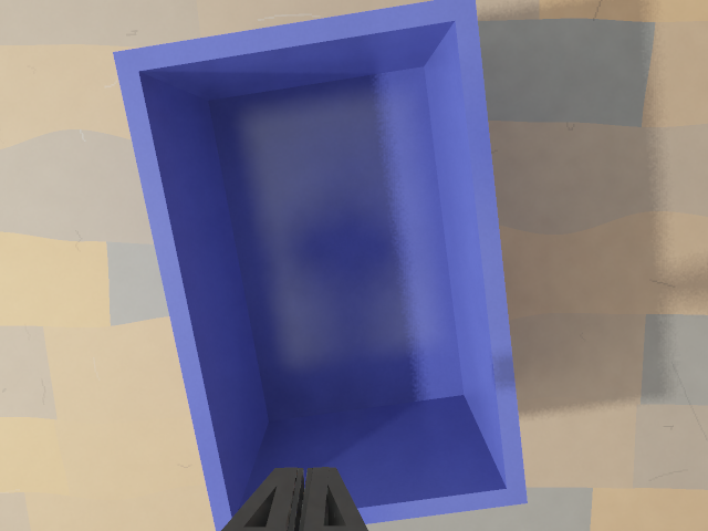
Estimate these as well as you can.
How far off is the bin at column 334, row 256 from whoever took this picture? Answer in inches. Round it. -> Approximately 8 inches.
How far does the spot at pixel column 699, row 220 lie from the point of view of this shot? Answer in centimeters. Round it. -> It's 21 centimeters away.
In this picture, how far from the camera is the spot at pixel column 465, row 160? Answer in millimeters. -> It's 147 millimeters away.
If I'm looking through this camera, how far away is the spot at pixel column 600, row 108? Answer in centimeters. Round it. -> The camera is 20 centimeters from the spot at pixel column 600, row 108.
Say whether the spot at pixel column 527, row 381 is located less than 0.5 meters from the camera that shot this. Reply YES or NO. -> YES
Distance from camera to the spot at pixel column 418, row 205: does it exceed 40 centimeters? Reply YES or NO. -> NO
